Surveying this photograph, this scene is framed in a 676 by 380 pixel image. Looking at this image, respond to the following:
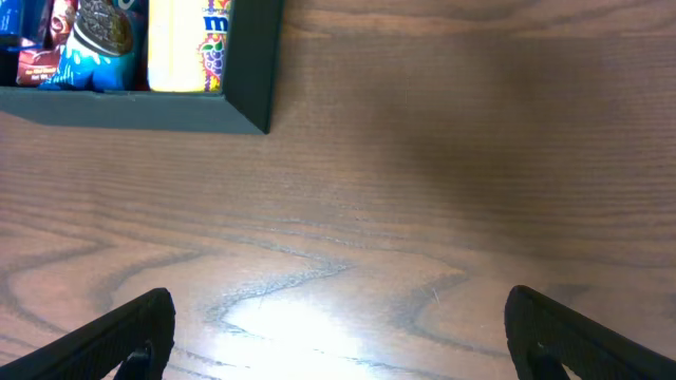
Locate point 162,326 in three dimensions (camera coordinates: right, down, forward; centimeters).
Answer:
(-4.6, 3.7, 9.1)

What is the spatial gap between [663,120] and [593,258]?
10.9cm

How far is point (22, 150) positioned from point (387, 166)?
31.5 cm

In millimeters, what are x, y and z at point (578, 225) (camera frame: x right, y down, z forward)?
(168, 25, 234)

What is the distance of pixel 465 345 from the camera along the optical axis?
23.1 centimetres

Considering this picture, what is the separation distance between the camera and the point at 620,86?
24.4 cm

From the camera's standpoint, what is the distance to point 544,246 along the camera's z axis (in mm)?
234

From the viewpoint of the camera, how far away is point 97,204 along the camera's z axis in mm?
281

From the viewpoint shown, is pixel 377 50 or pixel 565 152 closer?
pixel 565 152

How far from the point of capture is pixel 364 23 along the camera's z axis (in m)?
0.28

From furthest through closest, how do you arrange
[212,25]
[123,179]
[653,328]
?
1. [123,179]
2. [653,328]
3. [212,25]

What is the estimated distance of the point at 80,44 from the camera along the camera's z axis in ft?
0.70

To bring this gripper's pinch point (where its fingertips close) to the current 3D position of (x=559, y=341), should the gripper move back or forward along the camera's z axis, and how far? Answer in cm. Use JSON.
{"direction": "back", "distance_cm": 2.4}

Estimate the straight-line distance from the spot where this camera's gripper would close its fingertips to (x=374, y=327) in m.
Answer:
0.16

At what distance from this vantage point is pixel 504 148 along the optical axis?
0.25 m

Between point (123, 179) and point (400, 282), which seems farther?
point (123, 179)

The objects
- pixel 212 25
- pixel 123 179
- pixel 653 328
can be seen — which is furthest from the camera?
pixel 123 179

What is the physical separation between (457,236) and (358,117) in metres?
0.12

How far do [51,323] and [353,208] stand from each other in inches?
10.15

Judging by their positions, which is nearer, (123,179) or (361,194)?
(361,194)

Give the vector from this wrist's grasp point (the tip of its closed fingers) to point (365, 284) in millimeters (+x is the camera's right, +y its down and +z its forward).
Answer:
(23, 34, 151)

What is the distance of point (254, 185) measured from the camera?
26.7cm

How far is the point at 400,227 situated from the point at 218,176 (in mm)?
147

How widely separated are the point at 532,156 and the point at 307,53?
0.19 meters

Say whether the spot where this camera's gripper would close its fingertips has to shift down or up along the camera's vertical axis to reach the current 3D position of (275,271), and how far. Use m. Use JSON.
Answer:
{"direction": "down", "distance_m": 0.027}

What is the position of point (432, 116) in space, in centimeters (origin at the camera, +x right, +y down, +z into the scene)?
(7.4, -5.4, 25.7)

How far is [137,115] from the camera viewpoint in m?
0.24
